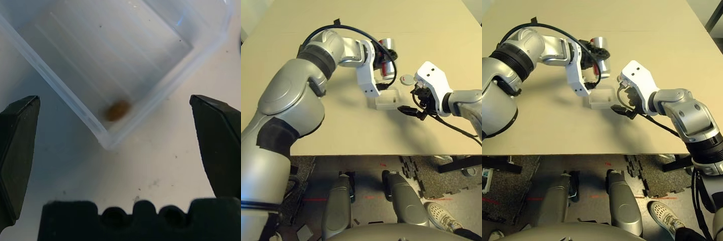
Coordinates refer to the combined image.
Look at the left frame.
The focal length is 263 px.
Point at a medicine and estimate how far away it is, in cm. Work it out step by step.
Location: (117, 110)
Edges: (105, 119), (129, 101)
Size in pixels = √((129 − 105)² + (119 − 101)²) = 30 px
Physical size ≈ 1.9 cm
Distance from the camera = focal length × physical size / size in pixels = 263 × 1.9 / 30 = 16.7 cm
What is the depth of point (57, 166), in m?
0.159
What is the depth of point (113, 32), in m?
0.183
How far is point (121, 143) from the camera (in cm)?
16.5
